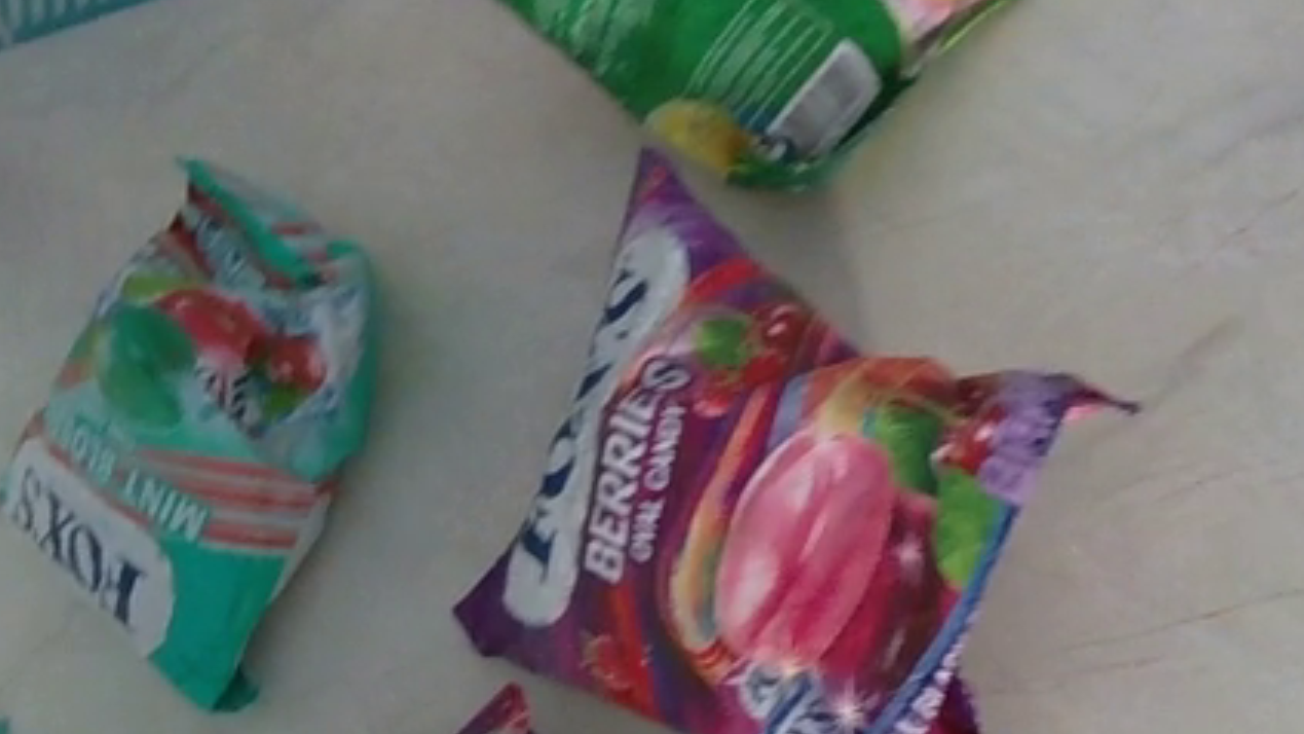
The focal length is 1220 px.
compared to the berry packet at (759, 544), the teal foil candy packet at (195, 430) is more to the left in this shot.
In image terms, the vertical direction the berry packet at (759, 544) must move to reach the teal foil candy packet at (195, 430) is up.
